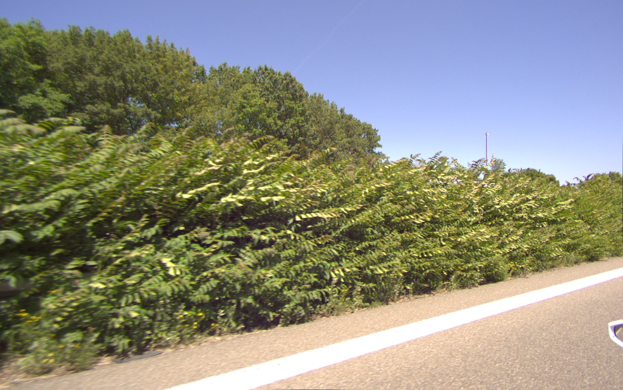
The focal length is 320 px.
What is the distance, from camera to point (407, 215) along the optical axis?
5234mm

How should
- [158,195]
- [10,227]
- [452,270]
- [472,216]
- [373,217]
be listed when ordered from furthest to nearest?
[472,216]
[452,270]
[373,217]
[158,195]
[10,227]

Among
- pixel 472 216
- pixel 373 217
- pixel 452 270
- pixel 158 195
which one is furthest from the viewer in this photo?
pixel 472 216

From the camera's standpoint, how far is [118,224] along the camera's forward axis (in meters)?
3.45

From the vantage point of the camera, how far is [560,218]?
9899mm

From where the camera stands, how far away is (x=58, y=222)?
10.9ft

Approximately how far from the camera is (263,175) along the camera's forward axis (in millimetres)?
4996

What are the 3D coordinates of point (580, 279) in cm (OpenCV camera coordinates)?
(522, 153, 624)

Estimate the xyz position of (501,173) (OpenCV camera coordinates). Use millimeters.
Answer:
(5236, -641, 8903)

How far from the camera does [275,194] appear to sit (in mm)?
4173

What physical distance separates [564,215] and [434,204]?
4.90m

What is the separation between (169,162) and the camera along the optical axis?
4156 millimetres

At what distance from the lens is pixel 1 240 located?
300cm

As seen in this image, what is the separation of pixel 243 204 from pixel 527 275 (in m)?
5.95

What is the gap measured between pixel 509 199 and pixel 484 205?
0.49m

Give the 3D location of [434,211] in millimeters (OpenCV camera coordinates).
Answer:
(2249, 246, 5952)

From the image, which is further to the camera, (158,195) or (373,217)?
(373,217)

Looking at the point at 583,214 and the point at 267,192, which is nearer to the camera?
the point at 267,192

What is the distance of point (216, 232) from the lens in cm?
395

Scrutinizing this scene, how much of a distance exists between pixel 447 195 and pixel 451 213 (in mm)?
738

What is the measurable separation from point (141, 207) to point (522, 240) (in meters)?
7.18

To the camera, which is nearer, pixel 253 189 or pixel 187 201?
pixel 187 201

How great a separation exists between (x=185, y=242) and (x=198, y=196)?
0.74 m
